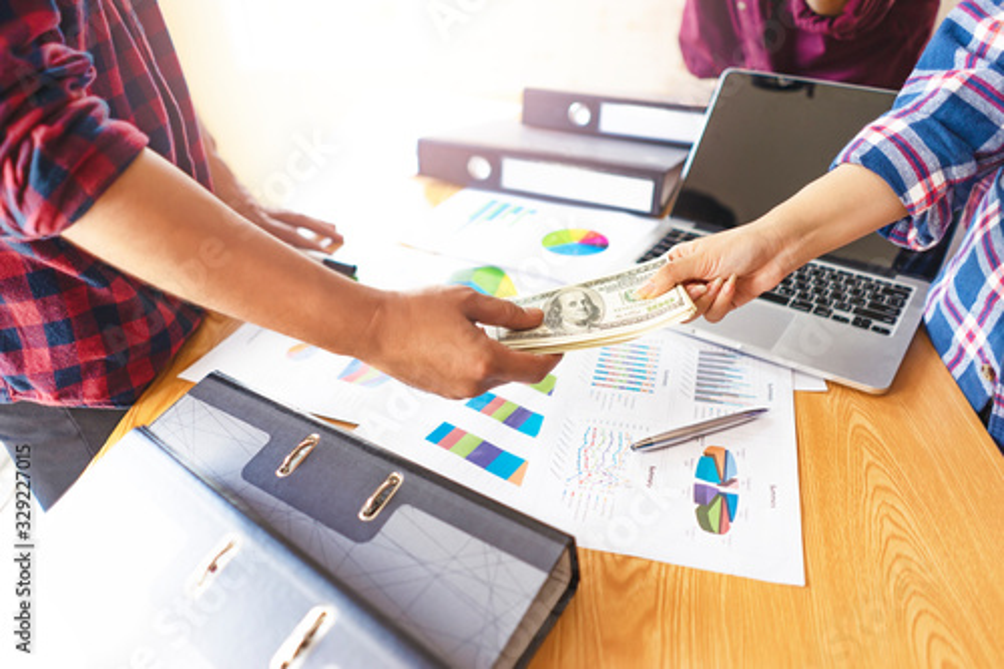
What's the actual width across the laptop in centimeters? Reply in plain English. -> 29.4 centimetres wide.
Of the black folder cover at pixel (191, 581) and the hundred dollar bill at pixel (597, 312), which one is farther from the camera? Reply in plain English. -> The more distant is the hundred dollar bill.
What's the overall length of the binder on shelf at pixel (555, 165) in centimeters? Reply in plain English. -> Around 26.9 centimetres long.
